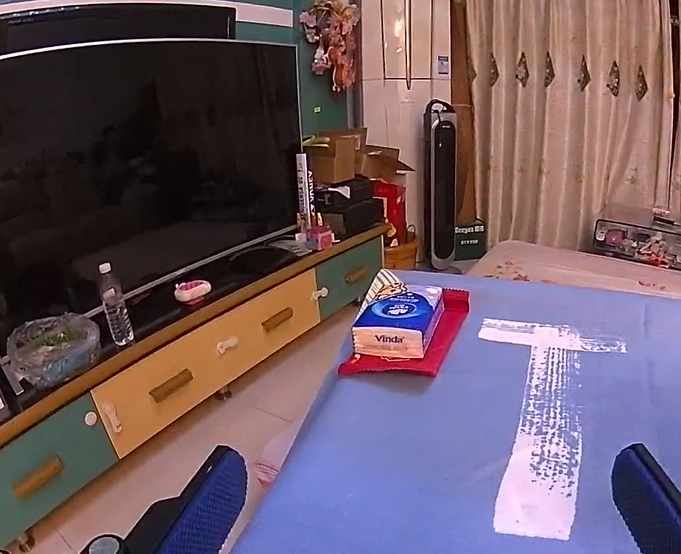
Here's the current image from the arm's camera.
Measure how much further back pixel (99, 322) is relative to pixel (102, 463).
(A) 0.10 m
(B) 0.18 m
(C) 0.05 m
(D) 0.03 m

B

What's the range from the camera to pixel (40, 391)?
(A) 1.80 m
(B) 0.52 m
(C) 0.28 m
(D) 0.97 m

D

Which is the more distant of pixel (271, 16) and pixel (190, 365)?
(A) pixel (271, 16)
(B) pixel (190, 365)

A

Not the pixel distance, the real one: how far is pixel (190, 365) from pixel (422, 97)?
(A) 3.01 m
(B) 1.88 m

B

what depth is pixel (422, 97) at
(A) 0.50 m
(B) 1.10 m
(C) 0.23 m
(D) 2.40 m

D

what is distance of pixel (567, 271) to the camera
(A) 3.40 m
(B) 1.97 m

B

